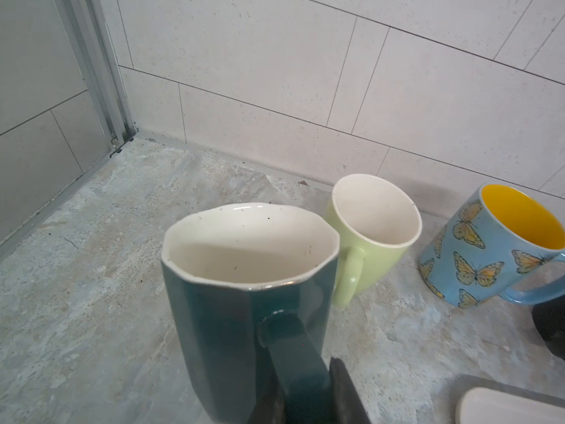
A caption banner slides in from one edge of the photo. From which edge, bottom or top, must it come to cover the light green mug located at (x=373, y=215) before the handle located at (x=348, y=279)? top
In a per-half count of items, which half's total, right or left, does the light green mug located at (x=373, y=215) not add to? left
Would a robot that believes the butterfly mug located at (x=501, y=236) is further right than the handle in this view be mistaken? no
After a horizontal flip of the picture, which one should I tell a viewer is the rightmost, the handle or the butterfly mug located at (x=501, y=236)? the handle
If this image were split down the middle into two tiles, which tile would hold the light green mug located at (x=373, y=215), right or left? right
